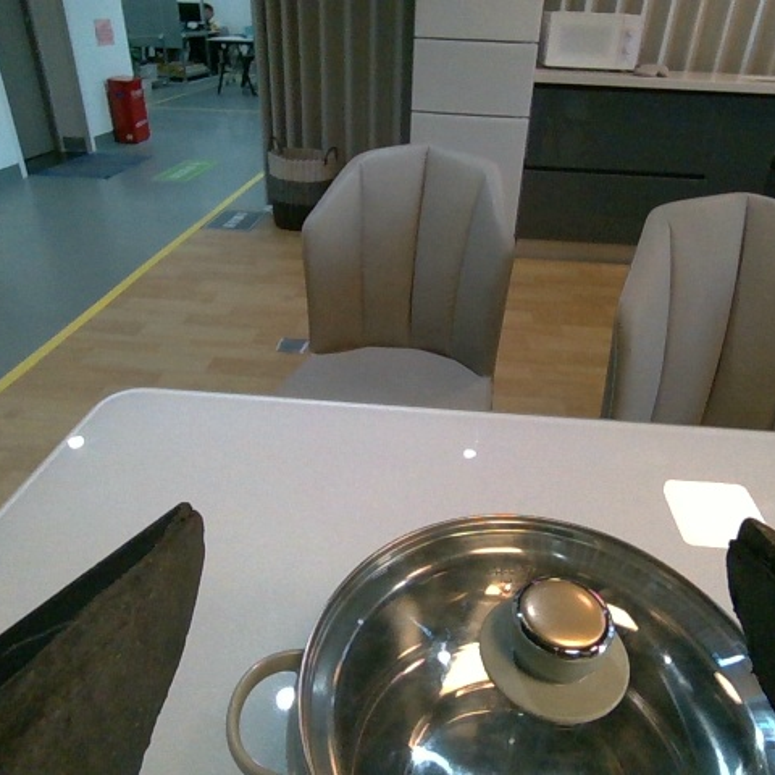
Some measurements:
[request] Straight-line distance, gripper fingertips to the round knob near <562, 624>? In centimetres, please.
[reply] 21.5
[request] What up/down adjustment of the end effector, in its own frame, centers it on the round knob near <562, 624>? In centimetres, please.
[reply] down by 16.5
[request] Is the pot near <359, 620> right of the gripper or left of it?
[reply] left
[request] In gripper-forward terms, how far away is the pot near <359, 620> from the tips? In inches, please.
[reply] 6.8
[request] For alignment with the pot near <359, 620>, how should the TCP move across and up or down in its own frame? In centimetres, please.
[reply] left by 3.4, down by 22.1
